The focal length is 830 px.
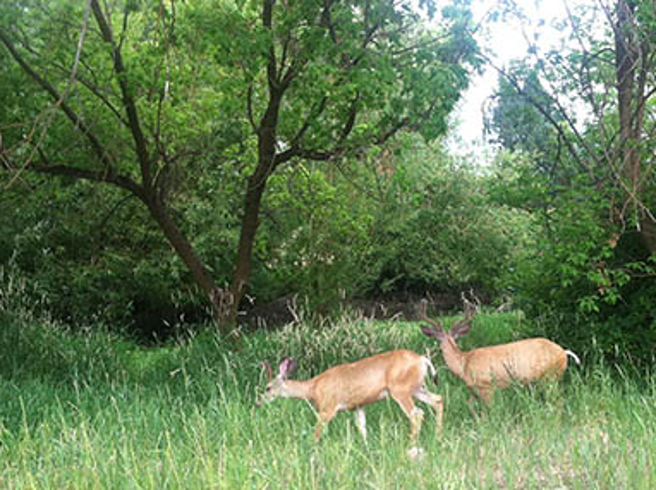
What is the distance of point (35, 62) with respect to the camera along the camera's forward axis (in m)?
9.45

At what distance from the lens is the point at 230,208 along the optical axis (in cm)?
1430

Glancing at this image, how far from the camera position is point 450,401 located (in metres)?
6.64

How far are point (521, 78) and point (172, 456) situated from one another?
5.18m

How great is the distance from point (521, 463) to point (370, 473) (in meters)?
0.81

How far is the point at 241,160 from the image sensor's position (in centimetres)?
1256

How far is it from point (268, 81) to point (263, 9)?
0.81 metres

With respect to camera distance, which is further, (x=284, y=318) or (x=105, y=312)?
(x=284, y=318)

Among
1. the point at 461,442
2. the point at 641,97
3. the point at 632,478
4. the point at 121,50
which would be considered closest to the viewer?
the point at 632,478

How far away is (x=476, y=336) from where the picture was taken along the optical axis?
466 inches

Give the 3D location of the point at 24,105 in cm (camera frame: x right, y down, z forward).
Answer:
(-343, -157, 985)

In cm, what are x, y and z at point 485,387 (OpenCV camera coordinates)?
(121, 110, 625)

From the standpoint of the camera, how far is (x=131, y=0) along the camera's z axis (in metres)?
7.97

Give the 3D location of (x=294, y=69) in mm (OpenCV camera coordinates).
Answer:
(-358, -1921, 9275)

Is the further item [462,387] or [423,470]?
[462,387]

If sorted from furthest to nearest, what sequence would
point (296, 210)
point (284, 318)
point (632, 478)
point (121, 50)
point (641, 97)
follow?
point (284, 318)
point (296, 210)
point (121, 50)
point (641, 97)
point (632, 478)

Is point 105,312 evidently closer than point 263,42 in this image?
No

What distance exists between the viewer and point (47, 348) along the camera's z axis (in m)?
9.91

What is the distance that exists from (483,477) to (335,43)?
5286 mm

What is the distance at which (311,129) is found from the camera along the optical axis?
10048 mm

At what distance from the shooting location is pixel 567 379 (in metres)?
7.80

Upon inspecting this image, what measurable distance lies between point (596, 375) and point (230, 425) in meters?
3.32

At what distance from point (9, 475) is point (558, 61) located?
5.86 meters
